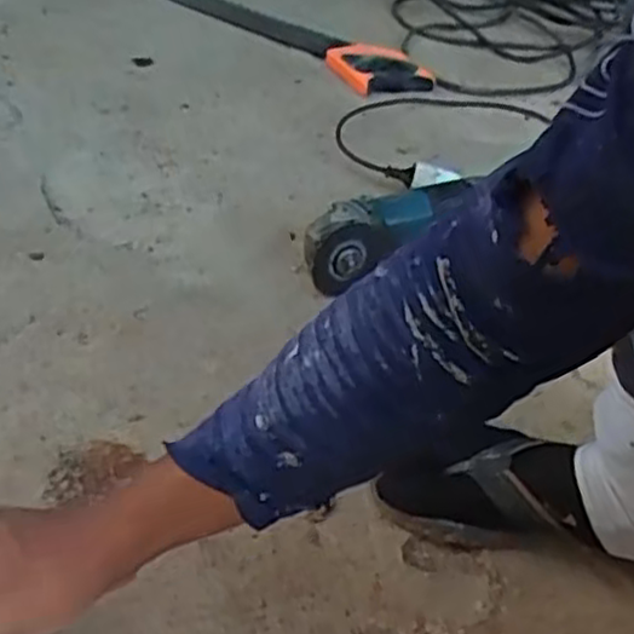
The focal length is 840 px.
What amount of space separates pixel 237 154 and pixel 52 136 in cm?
24.7

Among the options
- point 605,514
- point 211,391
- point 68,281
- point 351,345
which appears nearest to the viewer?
point 351,345

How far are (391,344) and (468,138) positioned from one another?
2.670ft

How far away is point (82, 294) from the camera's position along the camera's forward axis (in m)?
0.839

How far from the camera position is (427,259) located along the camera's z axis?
417 mm

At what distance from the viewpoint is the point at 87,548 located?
46.7cm

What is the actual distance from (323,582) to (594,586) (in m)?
0.208

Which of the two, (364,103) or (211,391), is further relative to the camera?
(364,103)

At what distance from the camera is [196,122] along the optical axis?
111.0 centimetres

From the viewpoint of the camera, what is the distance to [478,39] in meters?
1.363

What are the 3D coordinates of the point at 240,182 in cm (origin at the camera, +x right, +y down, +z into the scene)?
(-9.4, -16.4, 103.1)

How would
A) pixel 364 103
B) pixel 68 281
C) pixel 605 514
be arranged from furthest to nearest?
pixel 364 103 > pixel 68 281 > pixel 605 514

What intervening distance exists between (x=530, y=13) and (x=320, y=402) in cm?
120.8

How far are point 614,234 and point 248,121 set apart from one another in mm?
829

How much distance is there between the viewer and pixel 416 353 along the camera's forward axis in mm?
417

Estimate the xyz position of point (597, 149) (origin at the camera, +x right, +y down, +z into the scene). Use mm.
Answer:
(105, -63, 317)

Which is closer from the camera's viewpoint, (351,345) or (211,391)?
(351,345)

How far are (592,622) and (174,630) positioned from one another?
0.997ft

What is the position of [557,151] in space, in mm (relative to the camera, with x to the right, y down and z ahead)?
(95, -65, 335)

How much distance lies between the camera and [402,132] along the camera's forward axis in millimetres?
1141

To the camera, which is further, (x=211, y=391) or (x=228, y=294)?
(x=228, y=294)

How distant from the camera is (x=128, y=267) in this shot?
88.6 cm

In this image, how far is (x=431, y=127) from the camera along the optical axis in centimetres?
116.9
